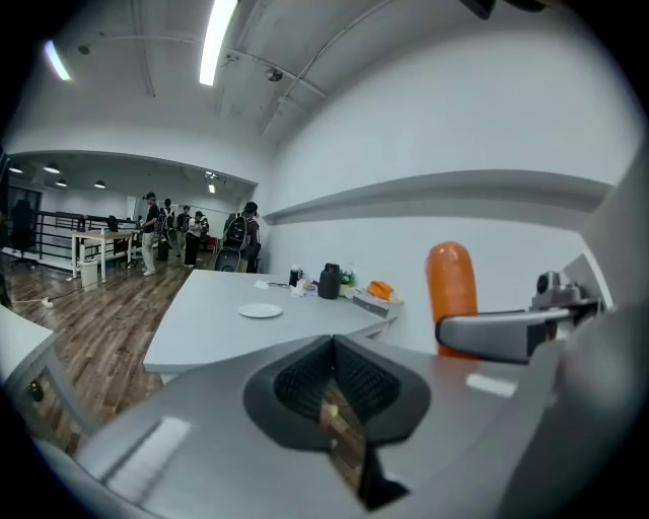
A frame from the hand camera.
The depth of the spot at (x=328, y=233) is 1.34 meters.
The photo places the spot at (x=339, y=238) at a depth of 1.22 meters.
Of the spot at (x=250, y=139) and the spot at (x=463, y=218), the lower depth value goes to the spot at (x=463, y=218).
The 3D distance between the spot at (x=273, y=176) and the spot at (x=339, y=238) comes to 2.09 meters.
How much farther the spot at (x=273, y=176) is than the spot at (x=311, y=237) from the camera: 0.93 meters.
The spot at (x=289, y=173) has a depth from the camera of 1.88 meters.
